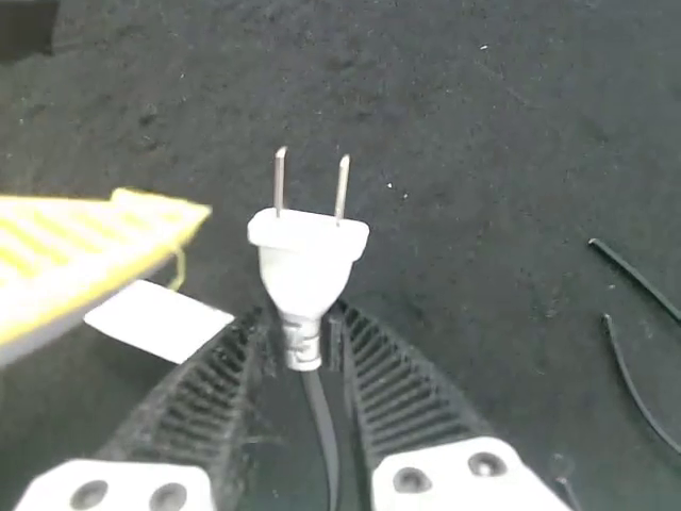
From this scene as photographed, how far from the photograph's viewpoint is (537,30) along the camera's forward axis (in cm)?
24.8

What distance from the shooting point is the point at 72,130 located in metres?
0.193

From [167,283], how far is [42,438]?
0.070 metres

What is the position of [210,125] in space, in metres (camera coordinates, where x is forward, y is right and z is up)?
(0.205, -0.053, 0.053)

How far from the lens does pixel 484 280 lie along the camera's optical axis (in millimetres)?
222

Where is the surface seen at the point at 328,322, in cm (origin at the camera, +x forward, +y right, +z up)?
(12.1, -0.2, -1.8)

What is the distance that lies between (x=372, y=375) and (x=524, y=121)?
0.185 m

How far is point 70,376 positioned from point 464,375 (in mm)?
159

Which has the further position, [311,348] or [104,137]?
[104,137]

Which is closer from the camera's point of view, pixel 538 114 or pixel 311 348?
pixel 311 348

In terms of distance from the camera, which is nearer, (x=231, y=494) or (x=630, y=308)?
(x=231, y=494)

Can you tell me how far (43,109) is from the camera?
0.191 meters

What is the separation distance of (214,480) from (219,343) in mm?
38

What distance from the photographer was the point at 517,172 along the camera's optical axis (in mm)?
234

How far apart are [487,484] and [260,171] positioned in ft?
0.527

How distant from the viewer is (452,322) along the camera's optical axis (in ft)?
0.709

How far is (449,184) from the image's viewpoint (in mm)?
225

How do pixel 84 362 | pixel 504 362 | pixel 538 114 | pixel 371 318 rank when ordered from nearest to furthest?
pixel 371 318, pixel 84 362, pixel 504 362, pixel 538 114

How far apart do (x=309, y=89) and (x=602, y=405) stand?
0.650 feet

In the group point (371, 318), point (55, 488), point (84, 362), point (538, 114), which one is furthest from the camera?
point (538, 114)

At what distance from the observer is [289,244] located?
0.377 ft

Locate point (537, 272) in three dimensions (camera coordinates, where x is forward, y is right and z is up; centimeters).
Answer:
(22.8, 9.6, -1.1)

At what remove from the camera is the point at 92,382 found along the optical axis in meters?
0.183
